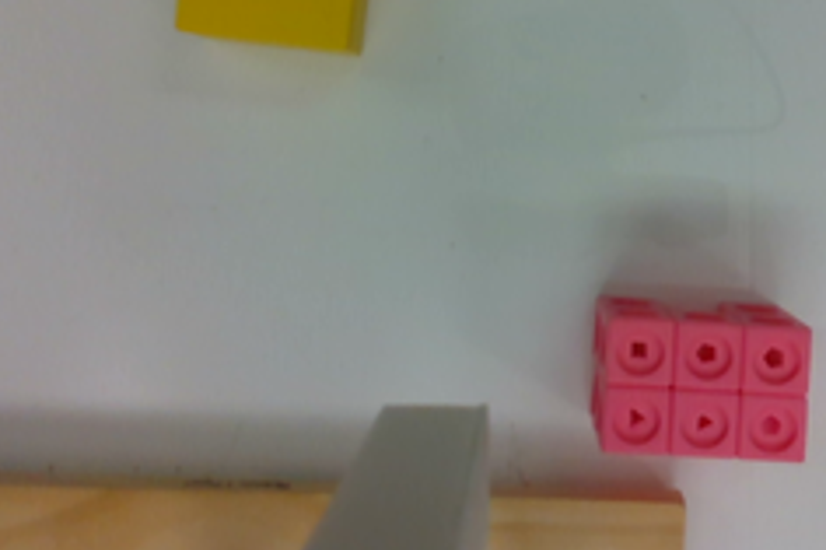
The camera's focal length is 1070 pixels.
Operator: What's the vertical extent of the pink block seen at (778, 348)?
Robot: 3.9 cm
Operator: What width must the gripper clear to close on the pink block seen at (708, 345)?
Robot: 1.8 cm
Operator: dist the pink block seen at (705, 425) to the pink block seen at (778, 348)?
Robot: 3.1 cm
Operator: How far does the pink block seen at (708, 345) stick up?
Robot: 3.9 cm
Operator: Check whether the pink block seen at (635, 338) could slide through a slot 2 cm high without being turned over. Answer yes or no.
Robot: no
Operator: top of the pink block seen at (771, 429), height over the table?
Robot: 4.0 cm
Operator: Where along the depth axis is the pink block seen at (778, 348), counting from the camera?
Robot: 31.0 cm
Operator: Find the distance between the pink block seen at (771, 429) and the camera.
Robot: 31.2 cm
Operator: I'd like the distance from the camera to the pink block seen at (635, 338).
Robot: 30.9 cm
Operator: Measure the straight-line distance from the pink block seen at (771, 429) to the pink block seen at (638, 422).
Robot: 3.9 cm
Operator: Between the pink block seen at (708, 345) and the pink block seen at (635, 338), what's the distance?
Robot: 2.1 cm
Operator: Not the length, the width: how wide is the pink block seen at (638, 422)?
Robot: 2.1 cm
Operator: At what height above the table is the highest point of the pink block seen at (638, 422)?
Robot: 4.0 cm
